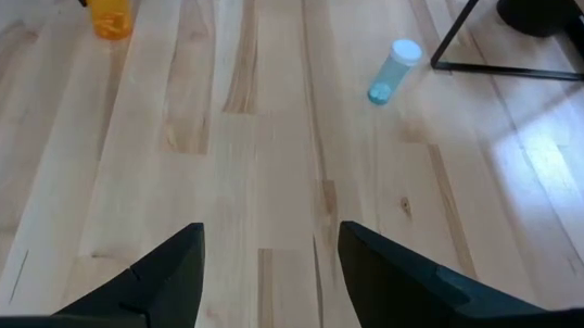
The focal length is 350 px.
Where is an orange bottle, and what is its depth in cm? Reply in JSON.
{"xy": [110, 19], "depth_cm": 34.8}
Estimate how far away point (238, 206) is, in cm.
28.4
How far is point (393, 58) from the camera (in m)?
0.310
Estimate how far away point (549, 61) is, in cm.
42.0
